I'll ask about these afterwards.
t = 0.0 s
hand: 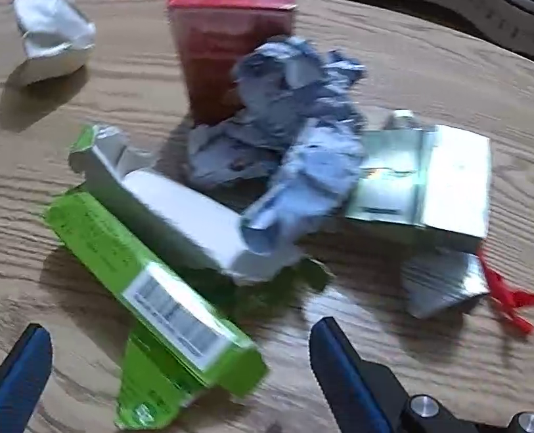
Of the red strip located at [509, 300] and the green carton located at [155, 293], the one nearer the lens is the green carton.
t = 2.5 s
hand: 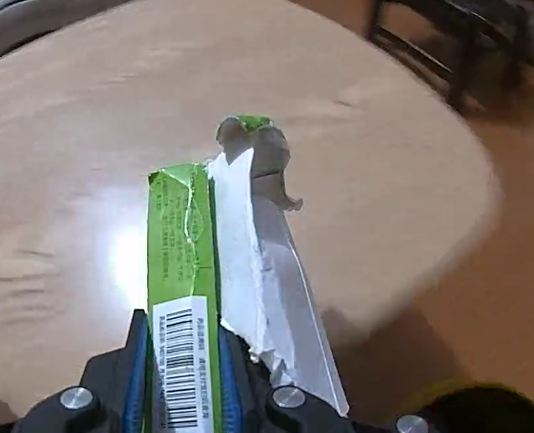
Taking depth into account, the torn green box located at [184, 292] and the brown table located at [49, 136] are 26.9 centimetres apart.
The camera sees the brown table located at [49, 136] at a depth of 30.7 centimetres.
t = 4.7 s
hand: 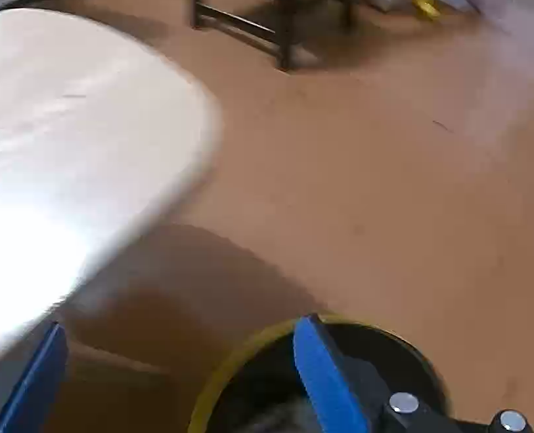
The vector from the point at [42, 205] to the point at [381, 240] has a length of 62.2 centimetres.
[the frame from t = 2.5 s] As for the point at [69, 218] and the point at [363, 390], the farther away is the point at [363, 390].
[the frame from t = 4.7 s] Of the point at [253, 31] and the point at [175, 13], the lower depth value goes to the point at [253, 31].
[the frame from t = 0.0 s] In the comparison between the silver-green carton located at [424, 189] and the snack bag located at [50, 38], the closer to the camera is the silver-green carton.
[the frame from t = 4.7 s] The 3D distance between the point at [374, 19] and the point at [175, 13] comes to 69.8 centimetres.
